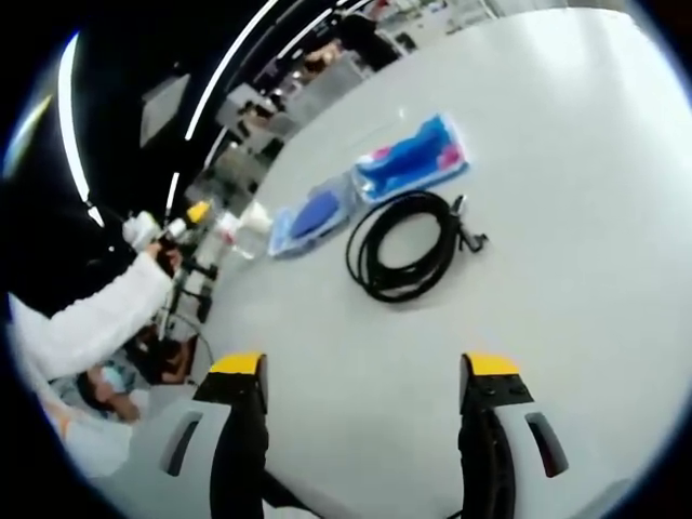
Q: I'm checking: the plastic packet at pixel x=374, y=184 further than 600 millimeters from the camera?
A: no
Q: In this picture, how far from the camera is the spot at x=465, y=150?
A: About 213 millimeters.
Q: For this image, determine the depth of the bottle at pixel x=250, y=227.
A: 388 millimeters from the camera.
Q: depth check: the spot at x=544, y=159 vs the spot at x=284, y=273, which is farther
A: My answer is the spot at x=284, y=273.
Q: Can you see whether the spot at x=497, y=109 or the spot at x=250, y=140 is farther from the camera?
A: I think the spot at x=250, y=140.
Q: The spot at x=298, y=296 and the spot at x=164, y=213: how much farther off is the second one?
A: It's 3312 millimeters farther away.
